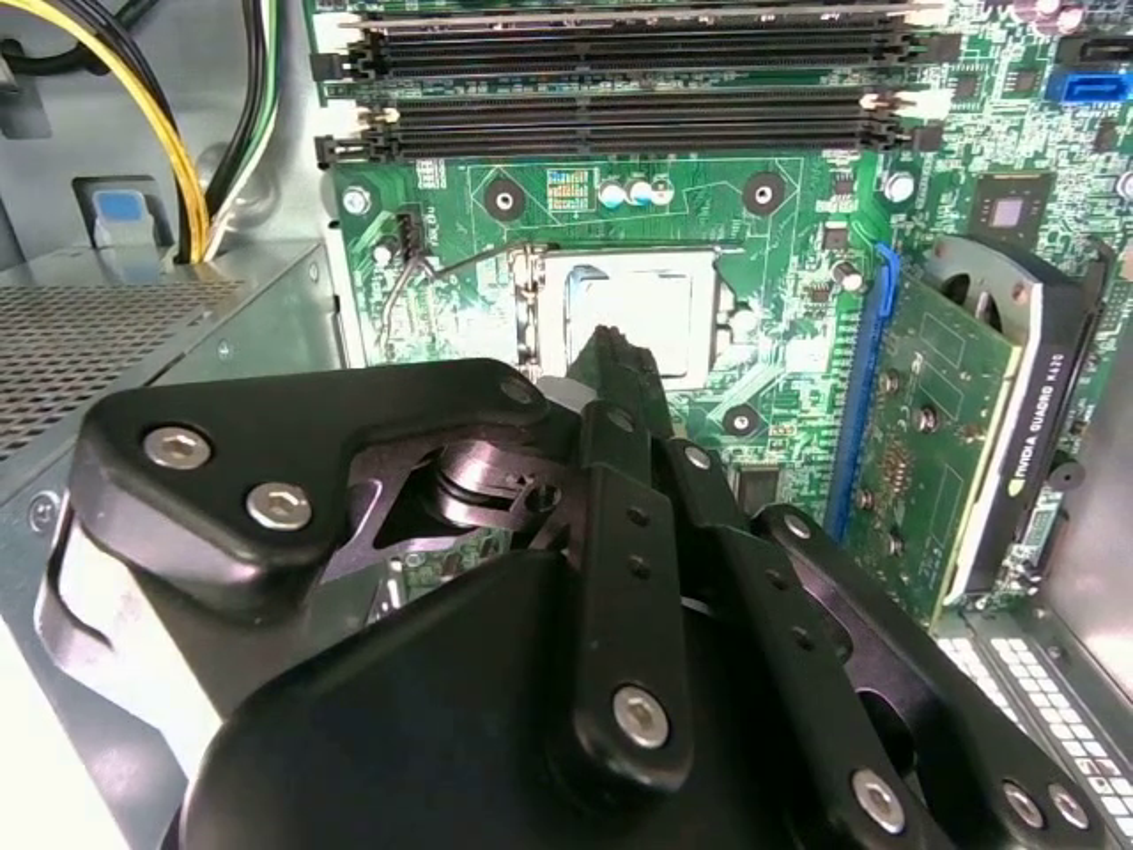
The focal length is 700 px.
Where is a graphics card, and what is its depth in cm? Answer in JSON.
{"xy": [958, 425], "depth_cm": 17.0}
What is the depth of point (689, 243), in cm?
21.1
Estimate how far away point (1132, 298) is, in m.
0.21
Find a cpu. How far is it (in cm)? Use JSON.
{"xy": [641, 303], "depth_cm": 21.4}
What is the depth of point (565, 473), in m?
0.11
